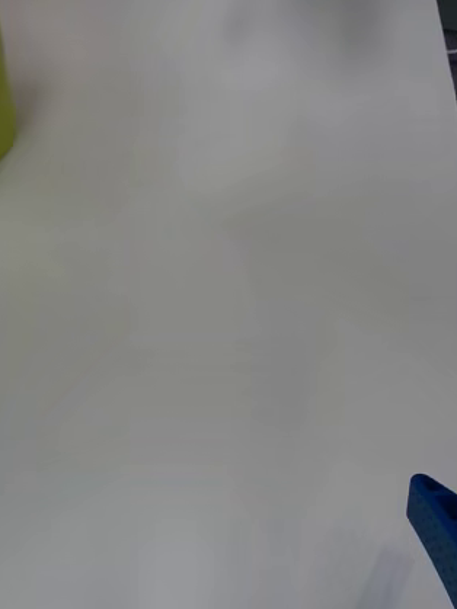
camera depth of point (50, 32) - 64.6 centimeters
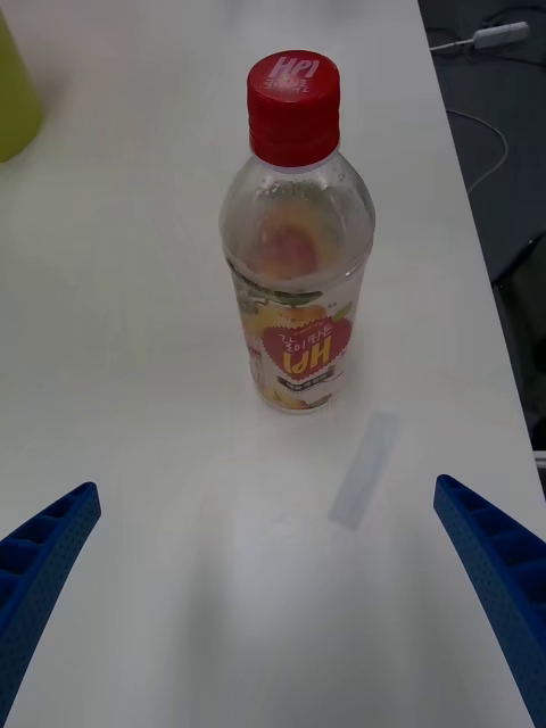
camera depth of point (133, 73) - 50.9 centimeters
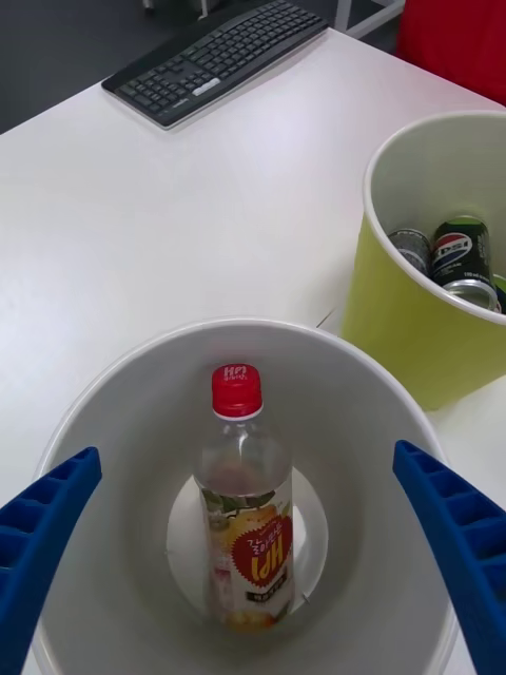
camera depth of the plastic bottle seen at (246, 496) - 27.3 centimeters
